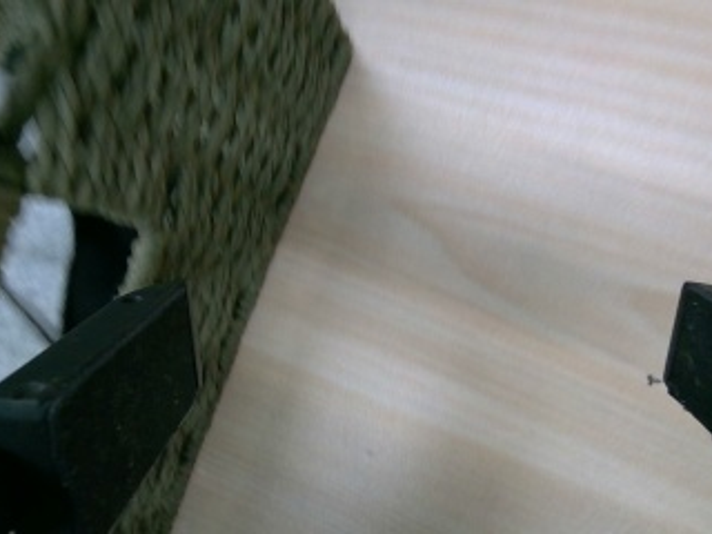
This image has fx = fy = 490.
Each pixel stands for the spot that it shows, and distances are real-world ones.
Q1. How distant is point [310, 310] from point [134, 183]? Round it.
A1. 3 inches

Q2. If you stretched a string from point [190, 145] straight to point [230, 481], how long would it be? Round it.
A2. 5 inches

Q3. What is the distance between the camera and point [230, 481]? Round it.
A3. 7 inches

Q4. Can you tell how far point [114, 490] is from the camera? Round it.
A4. 3 inches

